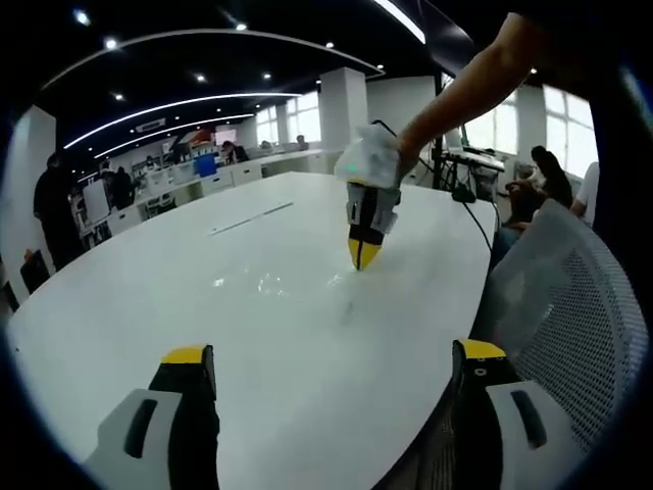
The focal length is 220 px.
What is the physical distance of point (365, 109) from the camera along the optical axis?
396.4cm

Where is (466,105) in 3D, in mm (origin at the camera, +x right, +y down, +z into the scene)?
(194, -202, 219)

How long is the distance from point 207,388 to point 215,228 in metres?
0.606

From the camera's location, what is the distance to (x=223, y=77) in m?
3.197

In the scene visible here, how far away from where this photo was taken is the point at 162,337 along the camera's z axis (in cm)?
22.1

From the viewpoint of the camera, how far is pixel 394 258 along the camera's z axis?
1.236 feet

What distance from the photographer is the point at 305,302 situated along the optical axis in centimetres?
29.3

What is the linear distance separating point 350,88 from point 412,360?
4.654 meters

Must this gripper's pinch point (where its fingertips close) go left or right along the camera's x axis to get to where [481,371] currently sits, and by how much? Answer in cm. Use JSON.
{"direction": "right", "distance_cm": 6.8}

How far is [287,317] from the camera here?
0.880 feet

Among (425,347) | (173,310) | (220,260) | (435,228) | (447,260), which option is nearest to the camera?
(425,347)

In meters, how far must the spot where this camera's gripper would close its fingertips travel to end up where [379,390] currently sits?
0.111

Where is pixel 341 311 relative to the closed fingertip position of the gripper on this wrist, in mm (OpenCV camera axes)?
(14, 37, 150)

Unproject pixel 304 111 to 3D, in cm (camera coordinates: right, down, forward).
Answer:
(-76.8, -361.4, 504.2)

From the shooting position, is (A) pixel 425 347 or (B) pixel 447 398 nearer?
(B) pixel 447 398

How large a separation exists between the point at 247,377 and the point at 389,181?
28.4 centimetres

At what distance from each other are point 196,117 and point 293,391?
7123 mm

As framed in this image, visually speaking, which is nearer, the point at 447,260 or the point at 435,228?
the point at 447,260

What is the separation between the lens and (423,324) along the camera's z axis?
0.784ft

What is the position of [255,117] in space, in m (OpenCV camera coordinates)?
(-2.416, -3.974, 5.613)

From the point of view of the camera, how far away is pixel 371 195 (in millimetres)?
322

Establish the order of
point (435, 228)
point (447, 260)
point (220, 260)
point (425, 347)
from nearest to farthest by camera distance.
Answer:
point (425, 347) < point (447, 260) < point (220, 260) < point (435, 228)

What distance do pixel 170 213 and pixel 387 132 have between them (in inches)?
41.57

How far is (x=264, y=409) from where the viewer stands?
15.4 centimetres

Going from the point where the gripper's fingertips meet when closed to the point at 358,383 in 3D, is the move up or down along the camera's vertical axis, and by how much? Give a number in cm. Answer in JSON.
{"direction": "down", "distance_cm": 8.5}

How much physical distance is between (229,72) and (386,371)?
17.357 ft

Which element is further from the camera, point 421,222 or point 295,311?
point 421,222
